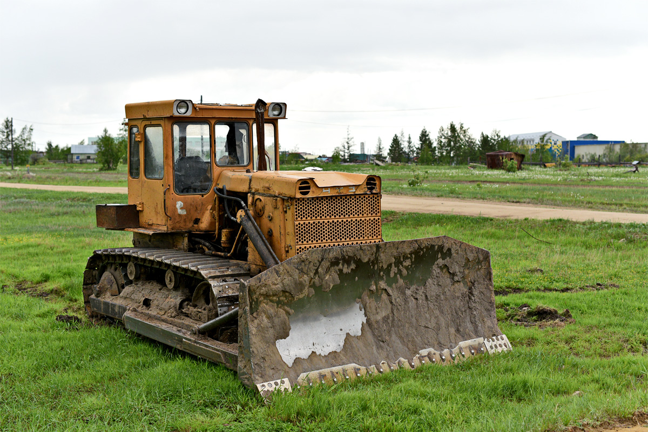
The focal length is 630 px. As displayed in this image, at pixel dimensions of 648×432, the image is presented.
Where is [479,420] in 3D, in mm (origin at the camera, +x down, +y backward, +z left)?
(1642, -5082, -1248)

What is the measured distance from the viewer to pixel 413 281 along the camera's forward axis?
6.79m

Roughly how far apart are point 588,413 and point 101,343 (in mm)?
5457

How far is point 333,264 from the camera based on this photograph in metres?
6.21

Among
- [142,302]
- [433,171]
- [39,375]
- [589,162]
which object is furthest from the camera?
[589,162]

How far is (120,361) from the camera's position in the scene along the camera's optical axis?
6.94 metres

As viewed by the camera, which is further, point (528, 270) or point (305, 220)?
point (528, 270)

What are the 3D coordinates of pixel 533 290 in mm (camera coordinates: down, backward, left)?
(1247, -10648, -3523)

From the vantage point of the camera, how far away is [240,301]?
5793 mm

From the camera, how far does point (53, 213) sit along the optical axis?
24.5 m

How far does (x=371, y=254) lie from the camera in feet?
21.1

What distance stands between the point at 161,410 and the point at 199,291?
2193 mm

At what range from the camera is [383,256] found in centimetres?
655

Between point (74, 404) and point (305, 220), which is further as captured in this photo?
point (305, 220)

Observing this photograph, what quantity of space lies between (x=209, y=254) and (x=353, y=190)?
7.58 feet

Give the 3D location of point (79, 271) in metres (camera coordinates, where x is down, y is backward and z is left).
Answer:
(1.09, -12.53, 4.83)

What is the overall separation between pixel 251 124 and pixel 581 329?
5052 millimetres

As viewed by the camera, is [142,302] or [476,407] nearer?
[476,407]

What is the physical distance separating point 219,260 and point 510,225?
1218 cm

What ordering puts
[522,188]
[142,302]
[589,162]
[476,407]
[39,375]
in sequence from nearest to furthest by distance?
[476,407]
[39,375]
[142,302]
[522,188]
[589,162]

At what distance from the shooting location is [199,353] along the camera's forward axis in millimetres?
6621

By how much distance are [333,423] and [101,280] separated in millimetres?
5507

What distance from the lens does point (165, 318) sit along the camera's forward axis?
299 inches
